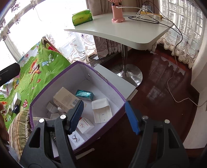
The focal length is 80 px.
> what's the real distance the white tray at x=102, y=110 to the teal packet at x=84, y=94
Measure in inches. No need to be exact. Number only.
4
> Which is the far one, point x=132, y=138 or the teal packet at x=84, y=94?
point x=132, y=138
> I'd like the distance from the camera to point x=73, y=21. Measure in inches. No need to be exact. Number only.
15
